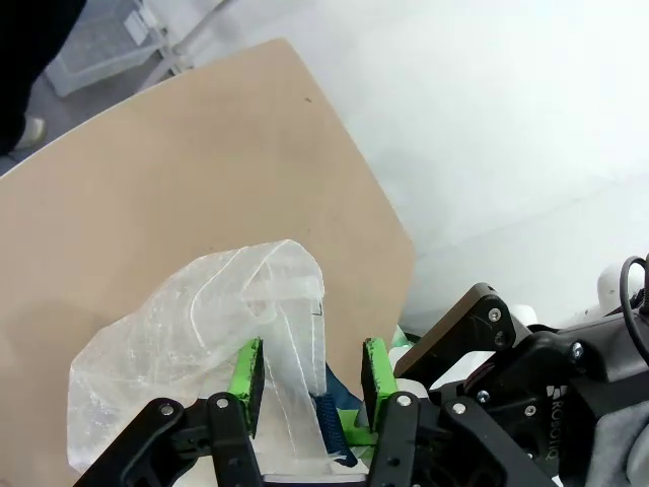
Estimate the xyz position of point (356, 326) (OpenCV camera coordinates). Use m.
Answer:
(0.065, 0.122, 0.588)

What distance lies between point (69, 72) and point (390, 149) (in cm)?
120.5

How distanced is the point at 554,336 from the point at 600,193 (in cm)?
127.0

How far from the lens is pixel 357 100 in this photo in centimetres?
118.7

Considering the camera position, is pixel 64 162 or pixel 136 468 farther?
pixel 64 162

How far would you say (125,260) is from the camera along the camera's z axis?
0.309m

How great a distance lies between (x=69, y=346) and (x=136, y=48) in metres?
1.487

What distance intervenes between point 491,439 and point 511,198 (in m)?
1.273

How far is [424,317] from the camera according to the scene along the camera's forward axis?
161.1cm

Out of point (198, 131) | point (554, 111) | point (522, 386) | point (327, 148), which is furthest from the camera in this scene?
point (554, 111)

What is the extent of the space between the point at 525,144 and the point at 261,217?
99.2 centimetres

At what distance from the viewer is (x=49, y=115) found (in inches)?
38.37

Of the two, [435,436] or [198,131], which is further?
[198,131]

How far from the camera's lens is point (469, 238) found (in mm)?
1309

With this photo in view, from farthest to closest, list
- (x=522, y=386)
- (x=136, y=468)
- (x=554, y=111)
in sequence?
(x=554, y=111) → (x=522, y=386) → (x=136, y=468)

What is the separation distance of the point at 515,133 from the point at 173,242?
43.40 inches

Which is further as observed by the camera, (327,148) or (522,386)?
(327,148)

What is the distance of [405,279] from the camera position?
2.606 feet

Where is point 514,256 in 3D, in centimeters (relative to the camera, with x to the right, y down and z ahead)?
(75.5, 1.8, 126.7)

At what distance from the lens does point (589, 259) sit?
3.730 ft

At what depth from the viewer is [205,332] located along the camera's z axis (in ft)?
0.491

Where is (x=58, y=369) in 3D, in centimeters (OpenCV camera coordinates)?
(-21.6, 9.9, 24.3)

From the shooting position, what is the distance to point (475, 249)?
1.323 meters
